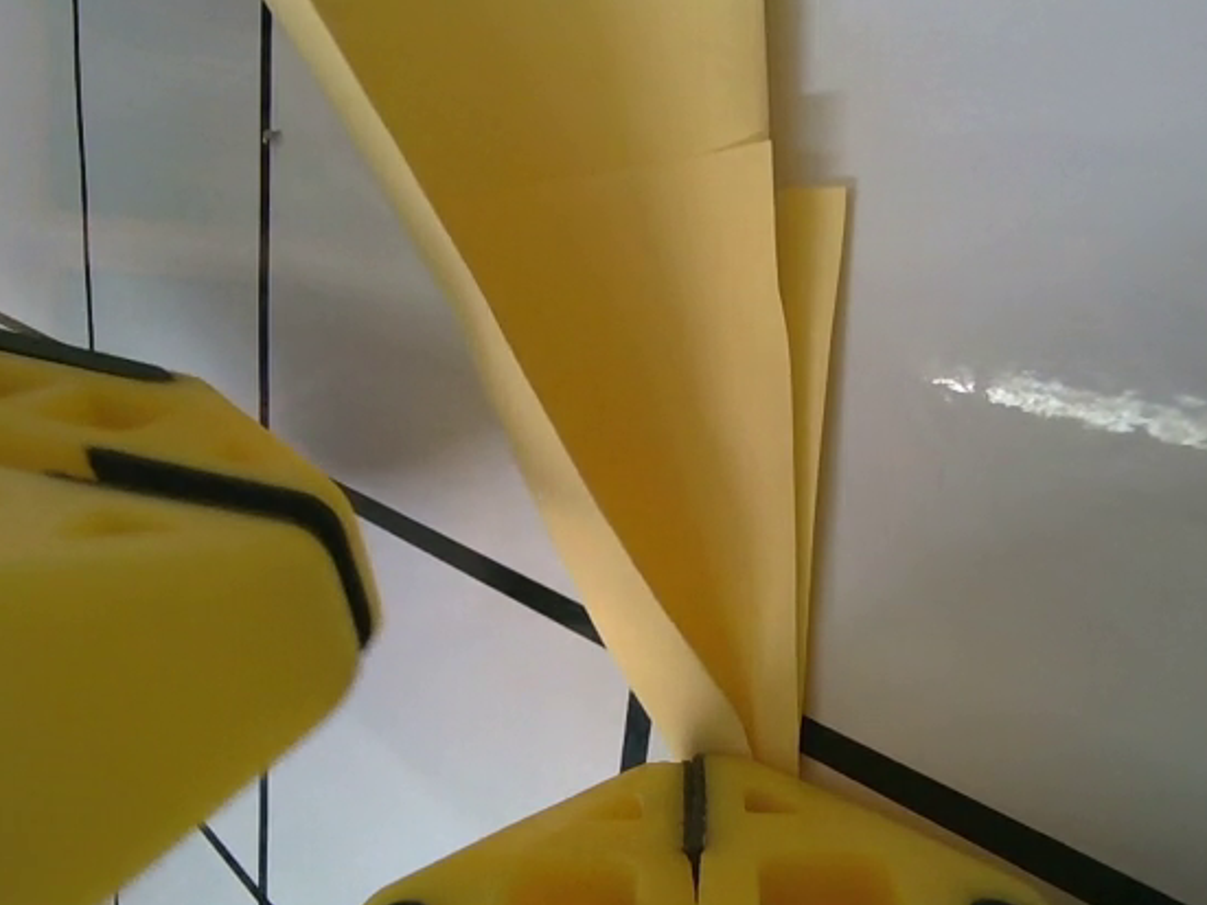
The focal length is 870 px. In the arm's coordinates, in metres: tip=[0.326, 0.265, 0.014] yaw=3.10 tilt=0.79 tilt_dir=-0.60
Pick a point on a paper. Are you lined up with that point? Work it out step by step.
Paper: at (555, 115)
Where the gripper would land if lowered vertically: (723, 796)
Offset right in the picture: about -0.011 m
Offset up in the picture: about 0.074 m
Picture right, in the arm's axes = (cos(yaw), sin(yaw)) = (cos(3.10), sin(3.10)) = (-0.999, 0.042)
Picture up, in the arm's axes = (-sin(yaw), cos(yaw)) = (-0.042, -0.999)
Move = offset right * picture right + offset up * picture up = -0.011 * (-0.999, 0.042) + 0.074 * (-0.042, -0.999) = (0.008, -0.074) m
Goal = tip + move = (0.326, 0.265) + (0.008, -0.074) = (0.334, 0.191) m
Length of the move = sqrt(0.008^2 + (-0.074)^2) = 0.074 m
Lined up (within 0.02 m)? 0.074 >= 0.02, so no
